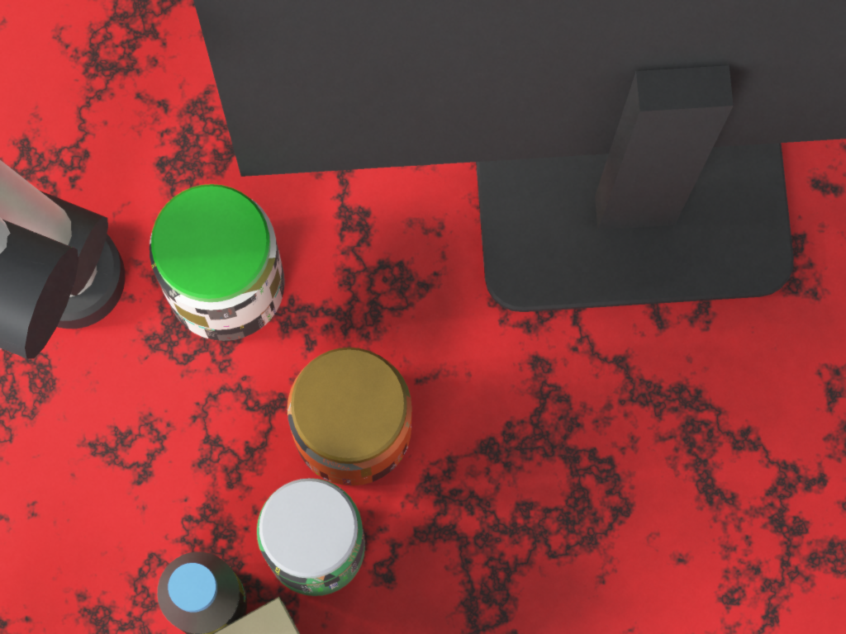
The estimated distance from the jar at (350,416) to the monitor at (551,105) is 0.25 m.
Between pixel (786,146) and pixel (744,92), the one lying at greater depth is pixel (786,146).
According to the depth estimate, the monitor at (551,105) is 1.28 m from the camera.
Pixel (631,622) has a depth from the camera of 1.44 m.
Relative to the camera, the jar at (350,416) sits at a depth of 1.36 m.
